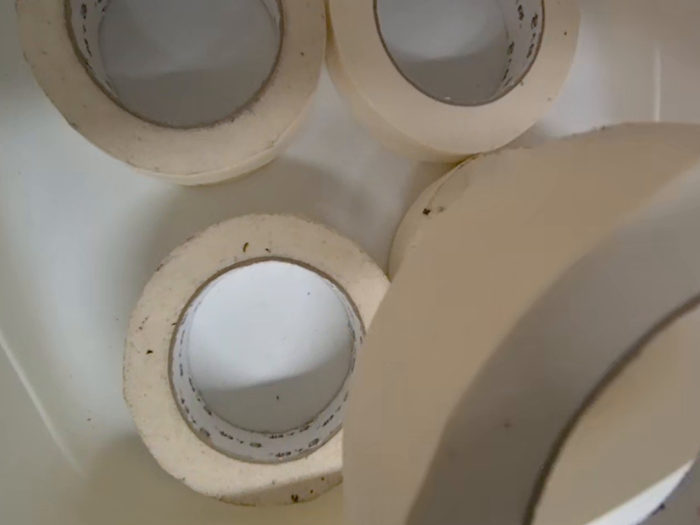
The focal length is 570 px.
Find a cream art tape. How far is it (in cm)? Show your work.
Pixel: (450, 106)
Edge pixels: (330, 8), (578, 17)
Size in pixels = √((578 − 330)² + (17 − 8)²) = 248 px
Physical size ≈ 11.3 cm
Distance from the camera = focal length × physical size / size in pixels = 570 × 11.3 / 248 = 26.0 cm
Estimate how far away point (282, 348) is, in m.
0.267
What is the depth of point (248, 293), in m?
0.263
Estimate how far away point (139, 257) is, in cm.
25.1
